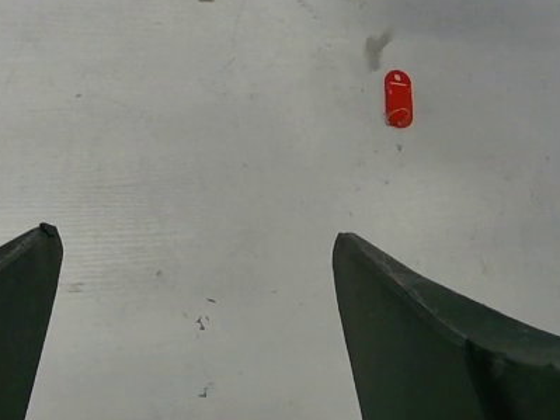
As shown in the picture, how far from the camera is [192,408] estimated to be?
1.139ft

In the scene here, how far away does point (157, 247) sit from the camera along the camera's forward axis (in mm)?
359

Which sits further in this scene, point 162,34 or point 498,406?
point 162,34

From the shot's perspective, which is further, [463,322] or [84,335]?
[84,335]

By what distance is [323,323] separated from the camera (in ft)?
1.261

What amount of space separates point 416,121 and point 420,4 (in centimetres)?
10.6

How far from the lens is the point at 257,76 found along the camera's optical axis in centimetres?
40.6

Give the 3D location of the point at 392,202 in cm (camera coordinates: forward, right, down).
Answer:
(41.9, 8.1, -0.6)

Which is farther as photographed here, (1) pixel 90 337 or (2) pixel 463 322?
(1) pixel 90 337

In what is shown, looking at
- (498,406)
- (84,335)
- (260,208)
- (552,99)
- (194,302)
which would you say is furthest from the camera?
(552,99)

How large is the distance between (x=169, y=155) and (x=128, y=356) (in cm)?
13.4

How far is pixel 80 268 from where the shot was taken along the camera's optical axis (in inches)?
13.43

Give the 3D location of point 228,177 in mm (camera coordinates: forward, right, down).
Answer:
(383, -37, -23)

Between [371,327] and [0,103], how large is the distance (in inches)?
12.57

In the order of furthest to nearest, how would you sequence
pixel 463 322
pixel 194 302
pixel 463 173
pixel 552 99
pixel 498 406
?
pixel 552 99, pixel 463 173, pixel 194 302, pixel 463 322, pixel 498 406

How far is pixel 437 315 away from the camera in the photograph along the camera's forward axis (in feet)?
0.305

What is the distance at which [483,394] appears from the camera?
0.071m

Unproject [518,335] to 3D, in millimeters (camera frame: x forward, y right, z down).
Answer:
(85, 34, 18)

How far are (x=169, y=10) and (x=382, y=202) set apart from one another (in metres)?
0.212

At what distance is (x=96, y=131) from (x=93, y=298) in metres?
0.111

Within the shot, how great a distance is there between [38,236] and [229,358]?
0.247 meters

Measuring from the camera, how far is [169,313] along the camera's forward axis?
0.353 metres

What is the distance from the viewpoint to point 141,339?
13.58 inches
